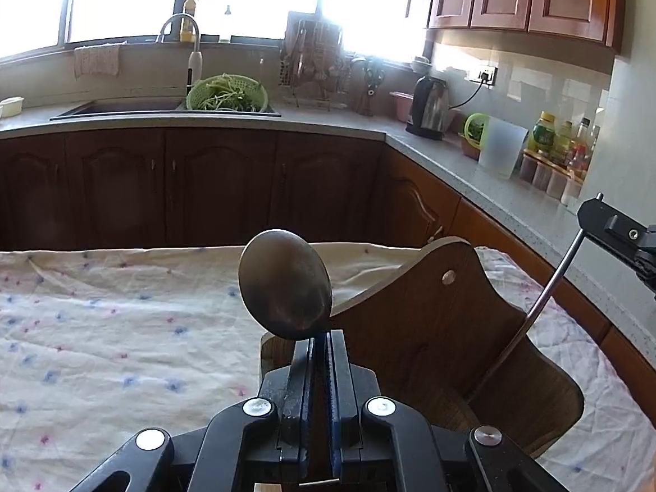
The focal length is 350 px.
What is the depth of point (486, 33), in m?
0.980
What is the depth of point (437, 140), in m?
1.188
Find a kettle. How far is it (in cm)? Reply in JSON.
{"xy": [428, 107], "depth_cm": 113.9}
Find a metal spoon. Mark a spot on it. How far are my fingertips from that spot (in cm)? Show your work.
Where the fingertips would meet: pixel (314, 342), depth ~ 13.1 cm
Metal spoon: pixel (286, 290), depth ~ 10.2 cm
Ahead = object depth - fingertip depth = 10.2 - 13.1 = -2.9 cm
Right of the fingertips ~ -0.8 cm
Down from the fingertips ~ -2.4 cm
Total distance = sqrt(ahead**2 + right**2 + down**2) = sqrt((-2.9)**2 + (-0.8)**2 + (-2.4)**2) = 3.8 cm
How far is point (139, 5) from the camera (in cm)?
121.8
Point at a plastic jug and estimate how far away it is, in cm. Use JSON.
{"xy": [501, 148], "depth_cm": 83.7}
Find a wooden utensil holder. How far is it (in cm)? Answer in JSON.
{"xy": [436, 333], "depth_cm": 14.4}
